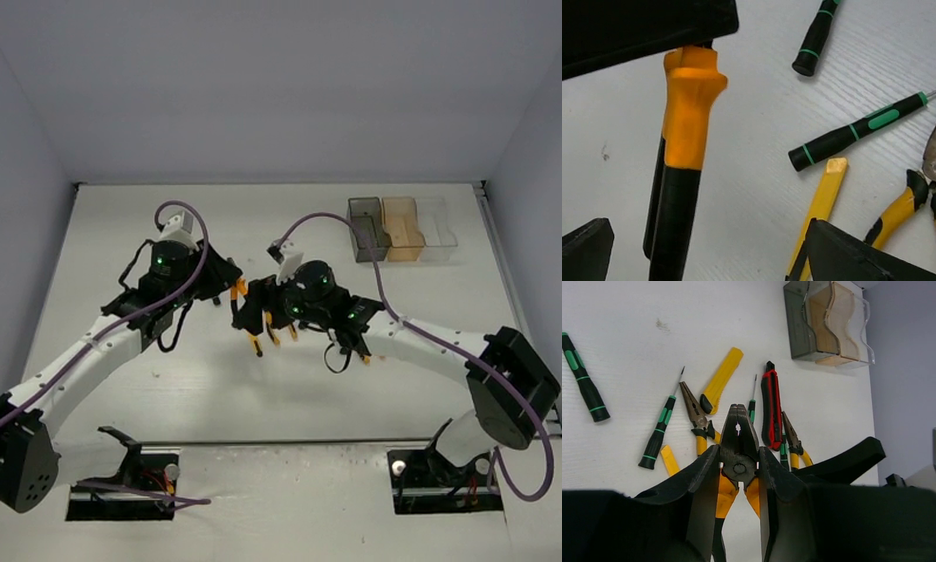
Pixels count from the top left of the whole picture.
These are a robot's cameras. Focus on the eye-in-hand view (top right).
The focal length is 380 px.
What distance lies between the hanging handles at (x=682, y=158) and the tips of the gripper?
4.5 cm
